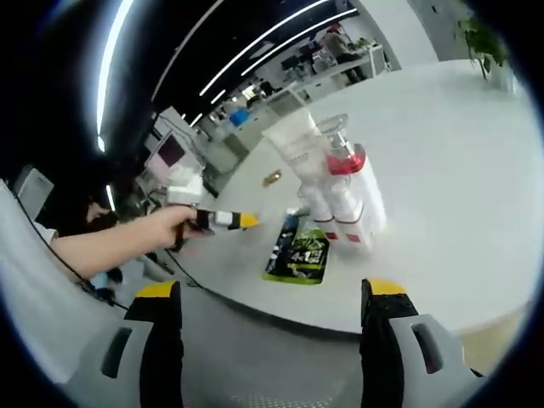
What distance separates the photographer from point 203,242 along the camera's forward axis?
563mm

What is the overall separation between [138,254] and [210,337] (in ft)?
0.664

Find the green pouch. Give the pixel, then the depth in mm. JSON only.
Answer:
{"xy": [299, 252], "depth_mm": 289}

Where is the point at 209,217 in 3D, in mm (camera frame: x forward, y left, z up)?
(298, 104, -22)

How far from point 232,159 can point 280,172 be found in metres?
3.552

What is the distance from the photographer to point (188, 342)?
10.78 inches

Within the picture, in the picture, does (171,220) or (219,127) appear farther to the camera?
(219,127)

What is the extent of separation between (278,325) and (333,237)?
15.0 centimetres

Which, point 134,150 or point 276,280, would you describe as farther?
point 134,150

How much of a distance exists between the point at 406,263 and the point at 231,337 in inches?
11.43

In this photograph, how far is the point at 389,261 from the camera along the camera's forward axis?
182 millimetres

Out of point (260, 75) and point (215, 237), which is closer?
point (215, 237)

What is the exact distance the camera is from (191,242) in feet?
2.081

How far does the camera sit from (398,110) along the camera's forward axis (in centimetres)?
38.2

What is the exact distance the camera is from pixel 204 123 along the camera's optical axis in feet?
16.362

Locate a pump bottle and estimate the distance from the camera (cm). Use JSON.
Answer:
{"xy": [371, 192], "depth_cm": 17.0}

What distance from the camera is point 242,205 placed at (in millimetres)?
569

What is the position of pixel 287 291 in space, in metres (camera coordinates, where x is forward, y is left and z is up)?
(0.250, -0.028, -0.134)

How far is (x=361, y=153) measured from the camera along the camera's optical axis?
16.0 cm
